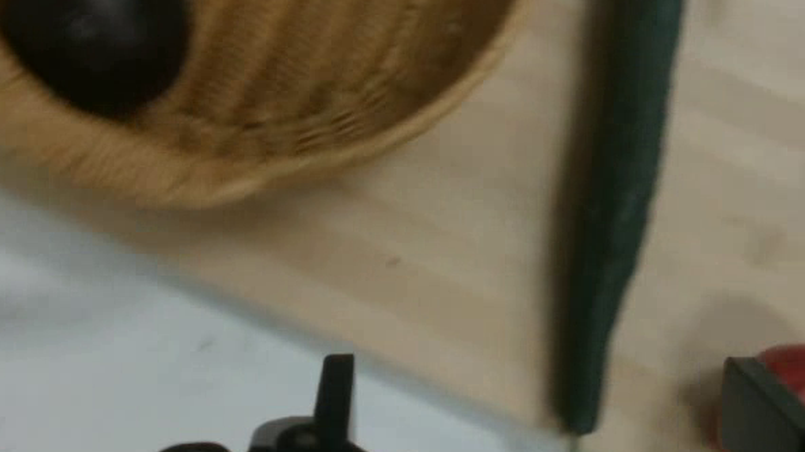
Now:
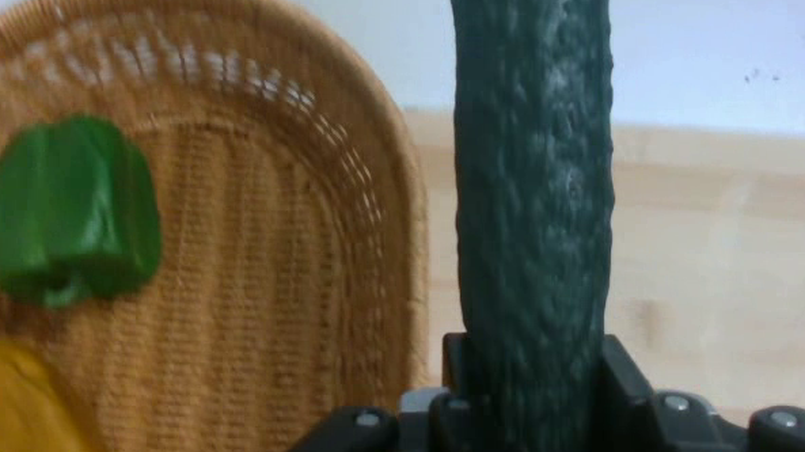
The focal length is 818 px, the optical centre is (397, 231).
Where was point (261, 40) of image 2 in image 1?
out of view
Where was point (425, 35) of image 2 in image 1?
out of view
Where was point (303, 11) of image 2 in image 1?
out of view
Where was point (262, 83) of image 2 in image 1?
out of view
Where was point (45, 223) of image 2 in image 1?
out of view
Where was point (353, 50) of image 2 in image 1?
out of view
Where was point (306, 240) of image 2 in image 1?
out of view
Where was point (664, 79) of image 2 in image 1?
out of view
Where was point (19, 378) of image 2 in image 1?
out of view
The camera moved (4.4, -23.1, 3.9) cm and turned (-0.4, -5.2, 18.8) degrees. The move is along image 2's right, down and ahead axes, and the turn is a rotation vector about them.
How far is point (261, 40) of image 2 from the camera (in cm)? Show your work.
Match in image 1: out of view, so can't triangulate
Estimated depth: about 40.1 cm
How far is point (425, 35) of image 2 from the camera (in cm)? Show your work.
Match in image 1: out of view, so can't triangulate
Estimated depth: about 45.4 cm
